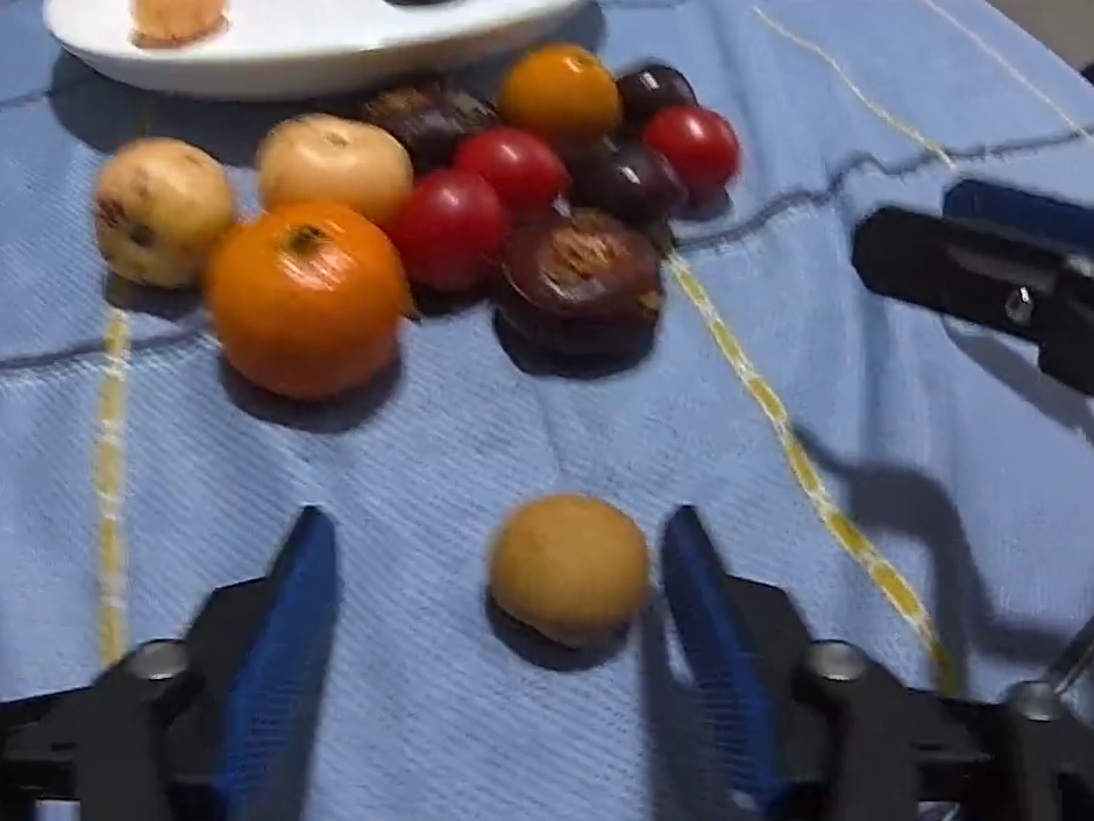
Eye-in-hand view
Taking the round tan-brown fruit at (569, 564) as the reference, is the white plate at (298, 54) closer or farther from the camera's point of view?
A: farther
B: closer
A
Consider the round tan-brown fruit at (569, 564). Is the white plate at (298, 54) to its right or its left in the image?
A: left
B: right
A
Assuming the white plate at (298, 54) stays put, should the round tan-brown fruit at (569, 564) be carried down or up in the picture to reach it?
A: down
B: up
B
